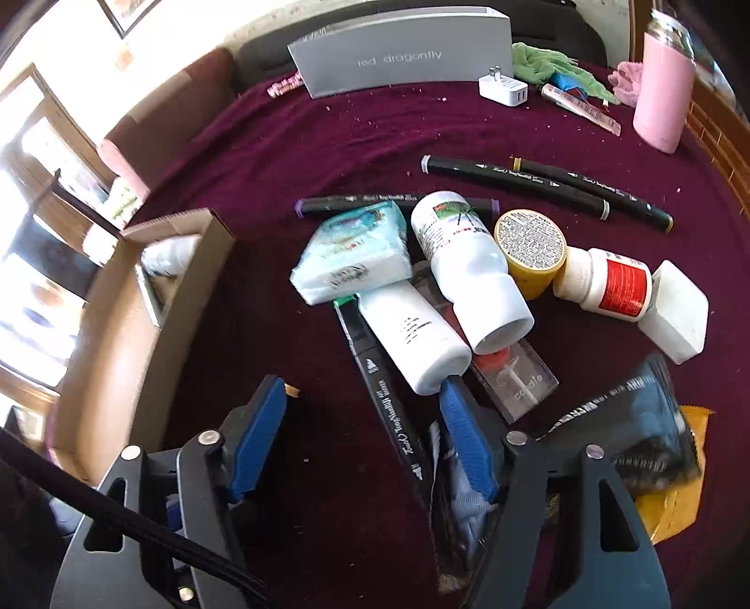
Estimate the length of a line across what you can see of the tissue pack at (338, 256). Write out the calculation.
Physical size ≈ 5.8 cm
Endpoints: (293, 269), (406, 238)
Apparent size = √((406 - 293)² + (269 - 238)²) = 117 px
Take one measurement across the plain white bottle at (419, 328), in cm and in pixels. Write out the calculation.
Physical size ≈ 2.8 cm
Endpoints: (386, 352), (440, 314)
Apparent size = √((440 - 386)² + (352 - 314)²) = 66 px
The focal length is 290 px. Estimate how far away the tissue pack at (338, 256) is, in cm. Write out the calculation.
Depth = focal length · physical size / apparent size = 290 · 5.8 / 117 = 14.4 cm
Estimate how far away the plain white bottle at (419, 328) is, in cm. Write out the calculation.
Depth = focal length · physical size / apparent size = 290 · 2.8 / 66 = 12.3 cm
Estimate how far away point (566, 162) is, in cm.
17.4
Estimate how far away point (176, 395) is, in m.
0.180
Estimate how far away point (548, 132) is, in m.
0.195
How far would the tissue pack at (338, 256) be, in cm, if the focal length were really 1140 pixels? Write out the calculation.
Depth = focal length · physical size / apparent size = 1140 · 5.8 / 117 = 56.5 cm
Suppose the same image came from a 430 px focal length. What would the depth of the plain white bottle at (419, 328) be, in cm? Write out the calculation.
Depth = focal length · physical size / apparent size = 430 · 2.8 / 66 = 18.2 cm
